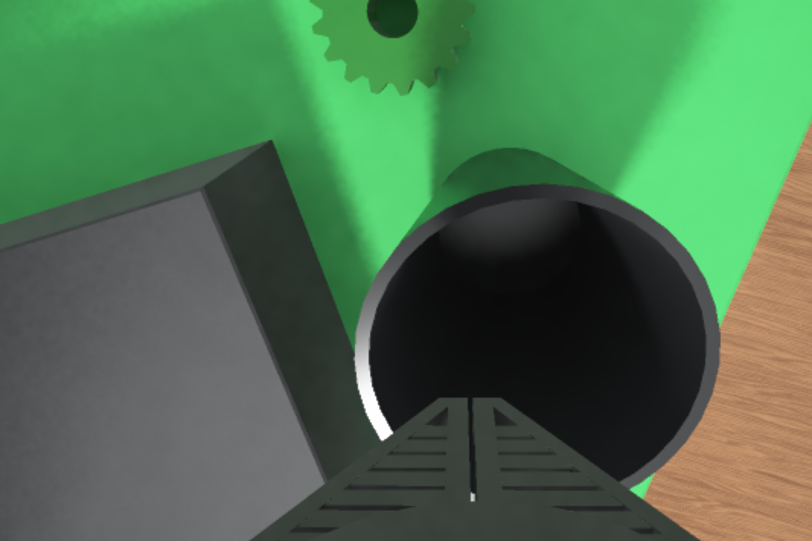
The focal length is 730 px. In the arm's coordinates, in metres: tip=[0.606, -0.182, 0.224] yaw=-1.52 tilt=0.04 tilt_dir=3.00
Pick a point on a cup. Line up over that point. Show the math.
Cup: at (543, 314)
Where the gripper would land: (467, 217)
Gap right in the picture ≈ 0.026 m
Gap up in the picture ≈ -0.028 m
Picture right, in the arm's axes = (cos(yaw), sin(yaw)) = (cos(-1.52), sin(-1.52)) = (0.051, -0.999)
Picture up, in the arm's axes = (-sin(yaw), cos(yaw)) = (0.999, 0.051)
Move = gap right · picture right + gap up · picture up = 0.026 · (0.051, -0.999) + (-0.028) · (0.999, 0.051) = (-0.027, -0.027) m
New position = tip + move = (0.606, -0.182) + (-0.027, -0.027) = (0.579, -0.209) m
Length of the move = √((-0.027)² + (-0.027)²) = 0.038 m
Already lined up (within 0.02 m)? 0.038 ≥ 0.02, so no
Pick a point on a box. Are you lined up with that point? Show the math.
Box: at (75, 403)
Where the gripper would land: (467, 217)
Gap right in the picture ≈ -0.107 m
Gap up in the picture ≈ -0.035 m
Picture right, in the arm's axes = (cos(yaw), sin(yaw)) = (cos(-1.52), sin(-1.52)) = (0.051, -0.999)
Picture up, in the arm's axes = (-sin(yaw), cos(yaw)) = (0.999, 0.051)
Move = gap right · picture right + gap up · picture up = -0.107 · (0.051, -0.999) + (-0.035) · (0.999, 0.051) = (-0.040, 0.105) m
New position = tip + move = (0.606, -0.182) + (-0.040, 0.105) = (0.566, -0.077) m
Length of the move = √((-0.040)² + 0.105²) = 0.112 m
Lined up (within 0.02 m)? 0.112 ≥ 0.02, so no
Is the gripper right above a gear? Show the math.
Gear: at (360, 2)
Where the gripper would land: (467, 217)
Gap right in the picture ≈ -0.032 m
Gap up in the picture ≈ 0.070 m
Picture right, in the arm's axes = (cos(yaw), sin(yaw)) = (cos(-1.52), sin(-1.52)) = (0.051, -0.999)
Picture up, in the arm's axes = (-sin(yaw), cos(yaw)) = (0.999, 0.051)
Move = gap right · picture right + gap up · picture up = -0.032 · (0.051, -0.999) + 0.070 · (0.999, 0.051) = (0.068, 0.036) m
New position = tip + move = (0.606, -0.182) + (0.068, 0.036) = (0.674, -0.146) m
Length of the move = √(0.068² + 0.036²) = 0.077 m
Lined up (within 0.02 m)? 0.077 ≥ 0.02, so no
